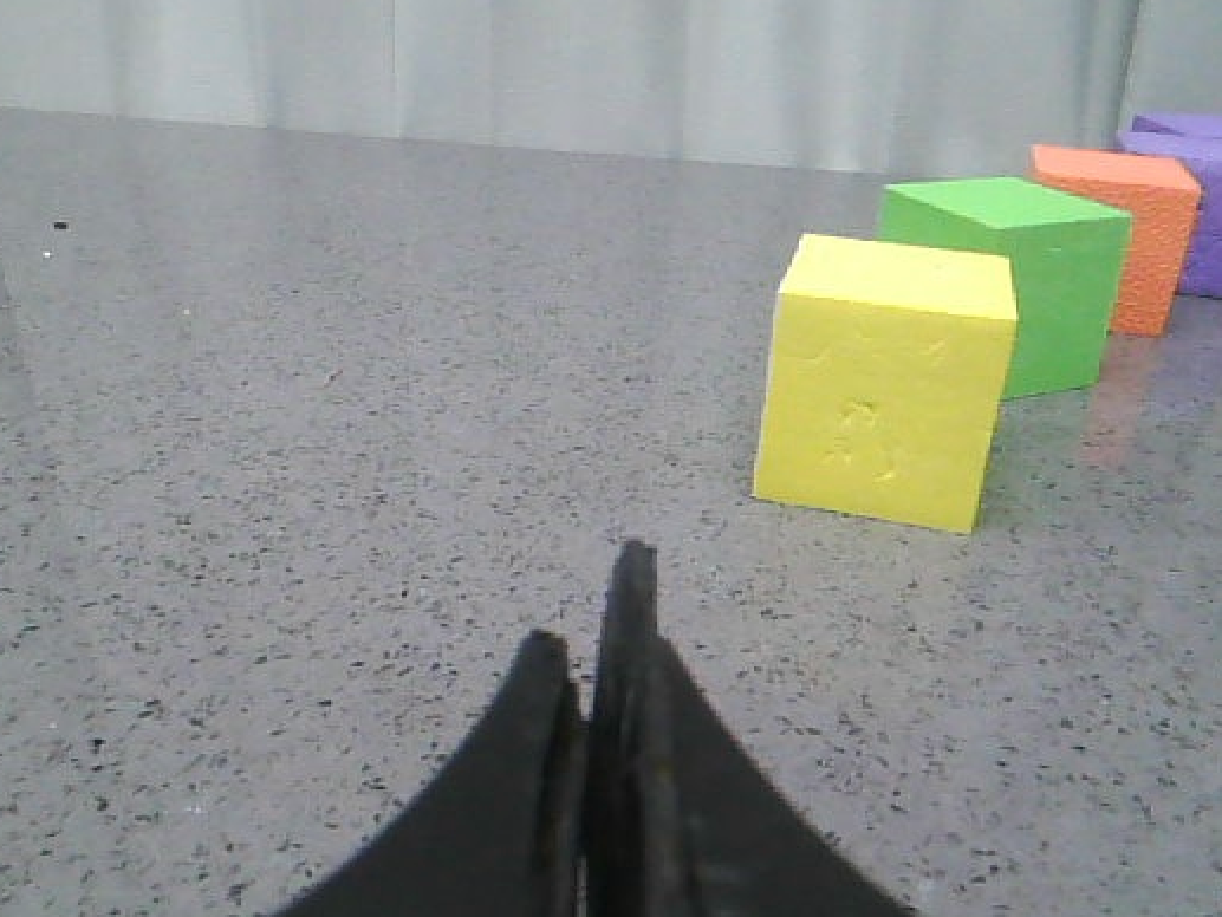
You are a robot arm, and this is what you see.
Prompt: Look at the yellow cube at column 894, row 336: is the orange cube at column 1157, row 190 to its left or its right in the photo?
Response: right

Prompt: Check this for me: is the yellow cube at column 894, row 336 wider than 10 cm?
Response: Nope

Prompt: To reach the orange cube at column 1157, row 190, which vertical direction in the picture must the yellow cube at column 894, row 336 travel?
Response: up

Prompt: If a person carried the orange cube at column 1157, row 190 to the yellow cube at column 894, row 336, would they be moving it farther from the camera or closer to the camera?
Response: closer

